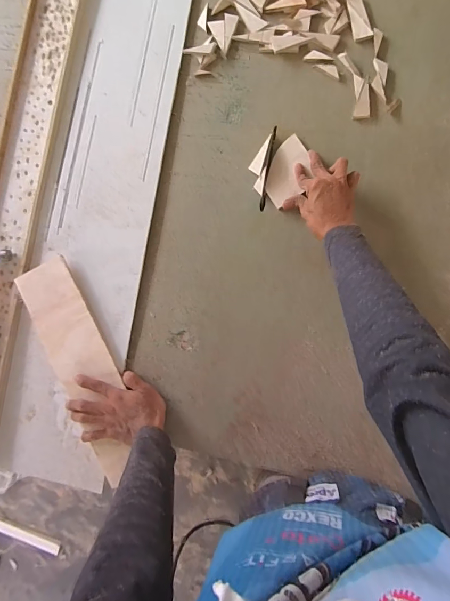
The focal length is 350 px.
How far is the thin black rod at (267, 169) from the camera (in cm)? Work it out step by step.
Endpoints: (273, 127), (260, 210)
Real span: about 15.4 cm
Span in pixels = sqrt((273 - 260)^2 + (210 - 127)^2) = 84 px
Distance = focal length * real span / span in pixels = 350 * 15.4 / 84 = 64.2 cm
